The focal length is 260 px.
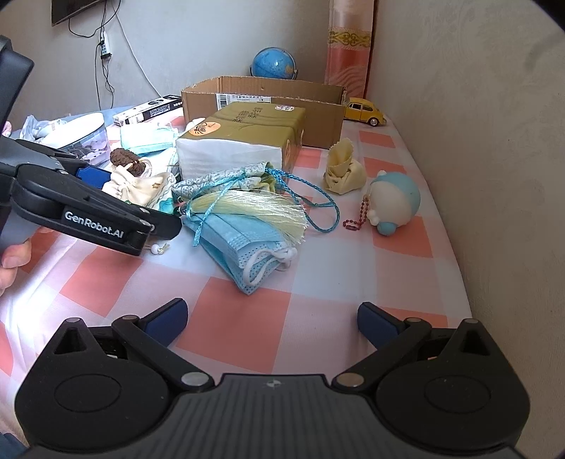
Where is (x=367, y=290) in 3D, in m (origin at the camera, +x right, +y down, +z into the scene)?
(0.061, 0.032, 0.166)

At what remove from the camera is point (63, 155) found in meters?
0.16

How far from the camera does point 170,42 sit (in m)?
1.04

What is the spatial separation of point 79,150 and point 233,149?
22.6 centimetres

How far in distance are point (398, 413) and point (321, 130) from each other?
0.32m

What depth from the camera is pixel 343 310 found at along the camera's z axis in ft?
0.51

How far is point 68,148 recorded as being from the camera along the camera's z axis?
0.775 ft

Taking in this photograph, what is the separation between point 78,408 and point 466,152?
0.31m

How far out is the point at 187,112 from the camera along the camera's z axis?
330 millimetres

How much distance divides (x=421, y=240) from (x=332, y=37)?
81.5cm

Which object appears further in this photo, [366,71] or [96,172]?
[366,71]

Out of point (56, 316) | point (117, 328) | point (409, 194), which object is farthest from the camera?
point (409, 194)

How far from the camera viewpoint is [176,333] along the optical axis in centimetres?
11.7

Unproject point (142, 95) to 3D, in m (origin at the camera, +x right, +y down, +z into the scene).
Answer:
(-0.815, -0.896, 1.276)

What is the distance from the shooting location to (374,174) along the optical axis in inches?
11.12

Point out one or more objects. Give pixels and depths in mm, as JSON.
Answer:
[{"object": "globe", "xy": [273, 63], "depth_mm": 938}, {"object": "toy car", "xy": [365, 111], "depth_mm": 419}, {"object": "round blue toy", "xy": [395, 201], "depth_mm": 189}, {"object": "yellow tassel", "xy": [261, 209], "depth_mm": 160}]

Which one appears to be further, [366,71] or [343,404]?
[366,71]

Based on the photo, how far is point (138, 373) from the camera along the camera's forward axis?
5.3 cm
